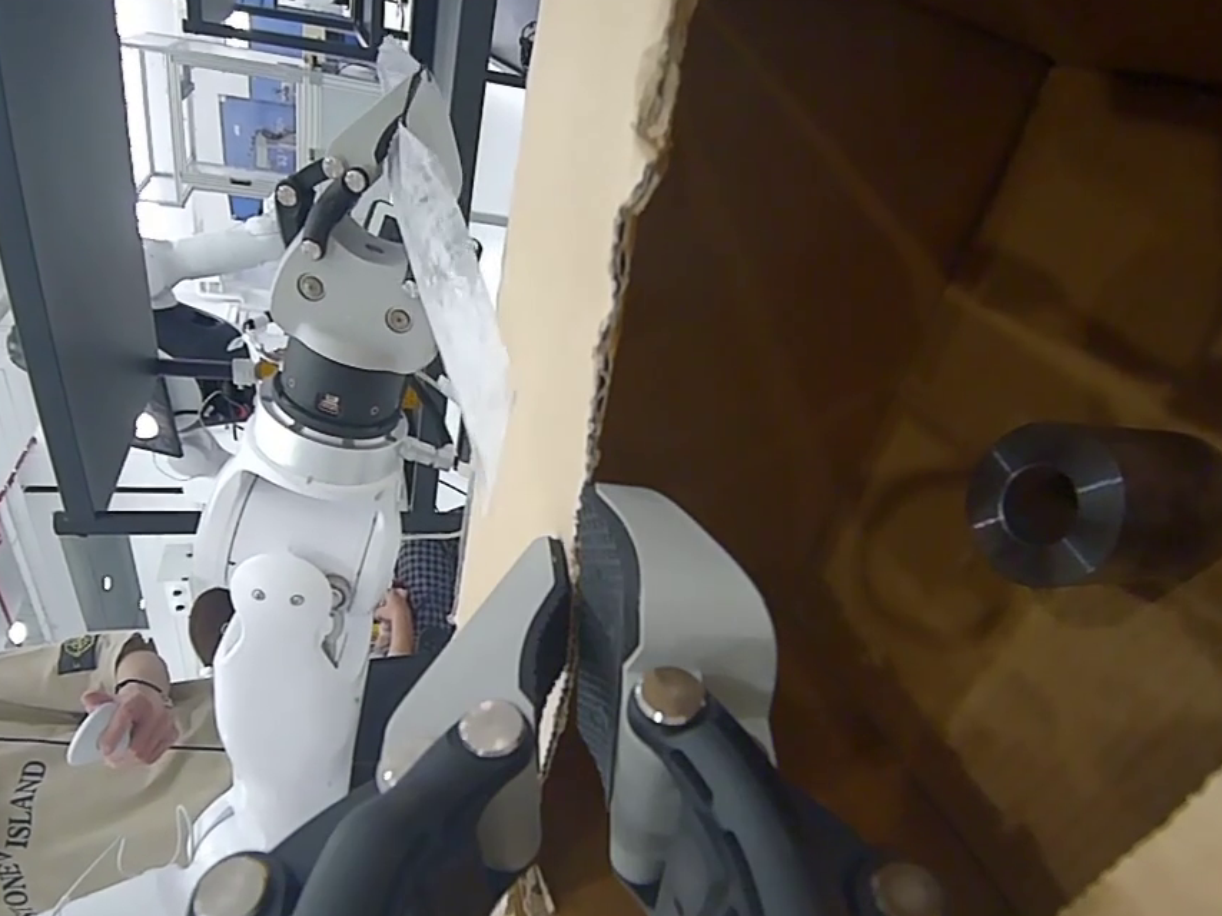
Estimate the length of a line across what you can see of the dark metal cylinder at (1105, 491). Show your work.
True size ≈ 3.4 cm
Opposite edges: (1104, 582), (1107, 427)
Size in the image = √((1107 - 1104)² + (582 - 427)²) = 155 px
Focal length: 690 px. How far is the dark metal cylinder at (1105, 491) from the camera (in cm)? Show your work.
Depth = focal length · true size / size in the image = 690 · 3.4 / 155 = 15.1 cm
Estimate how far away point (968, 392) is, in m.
0.223
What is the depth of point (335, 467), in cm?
33.3
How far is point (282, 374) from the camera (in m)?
0.330
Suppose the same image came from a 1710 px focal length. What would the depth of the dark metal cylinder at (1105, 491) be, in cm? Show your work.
Depth = focal length · true size / size in the image = 1710 · 3.4 / 155 = 37.5 cm
